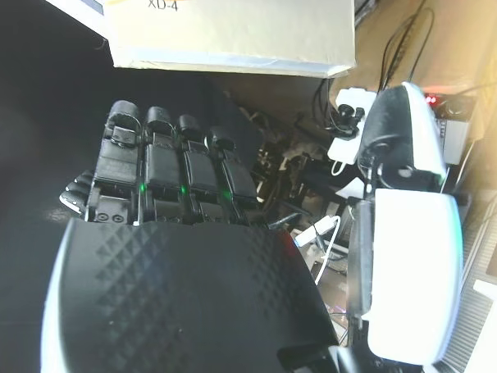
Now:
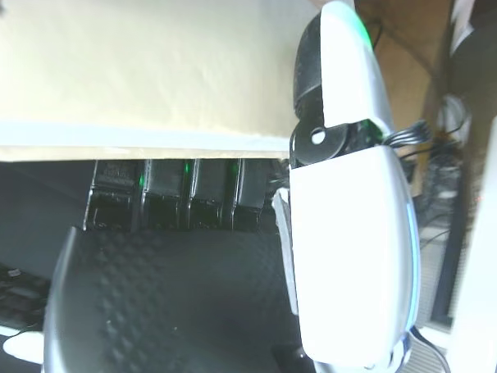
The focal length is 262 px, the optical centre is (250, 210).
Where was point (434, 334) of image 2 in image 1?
[485, 285]
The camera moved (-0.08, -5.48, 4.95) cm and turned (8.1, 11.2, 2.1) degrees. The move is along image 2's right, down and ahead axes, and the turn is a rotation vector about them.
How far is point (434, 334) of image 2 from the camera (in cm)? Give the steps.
Match in image 1: (485, 285)
Lens distortion: too large to triangulate
Depth by eye ≈ 62.0 cm
